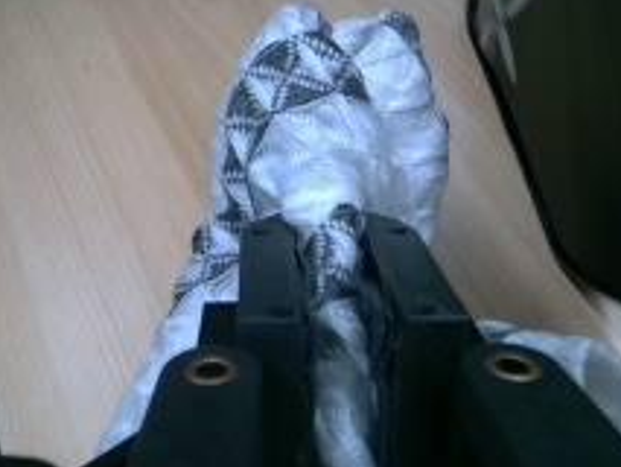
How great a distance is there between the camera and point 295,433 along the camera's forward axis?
79mm

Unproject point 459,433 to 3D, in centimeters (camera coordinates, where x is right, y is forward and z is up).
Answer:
(1.7, 7.5, -2.3)

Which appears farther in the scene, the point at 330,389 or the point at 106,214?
the point at 106,214

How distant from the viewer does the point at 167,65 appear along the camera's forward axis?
0.778 ft

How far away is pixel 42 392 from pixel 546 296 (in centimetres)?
14.5

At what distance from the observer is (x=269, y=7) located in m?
0.248

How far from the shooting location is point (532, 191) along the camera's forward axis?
0.649 ft

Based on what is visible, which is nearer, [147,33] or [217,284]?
[217,284]

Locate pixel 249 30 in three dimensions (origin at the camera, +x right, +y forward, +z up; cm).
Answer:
(-2.4, 24.2, 7.8)

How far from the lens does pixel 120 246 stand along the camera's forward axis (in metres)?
0.199

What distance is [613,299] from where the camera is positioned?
0.179 m

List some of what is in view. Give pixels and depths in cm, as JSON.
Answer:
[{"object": "bunched cloth", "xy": [333, 132], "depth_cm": 12.5}]

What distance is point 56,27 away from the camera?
253 millimetres

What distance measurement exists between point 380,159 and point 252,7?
0.147 meters

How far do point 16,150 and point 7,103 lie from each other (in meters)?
0.025

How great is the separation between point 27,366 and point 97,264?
3.6 cm

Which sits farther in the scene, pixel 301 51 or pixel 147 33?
pixel 147 33

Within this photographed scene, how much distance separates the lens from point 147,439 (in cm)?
5.9
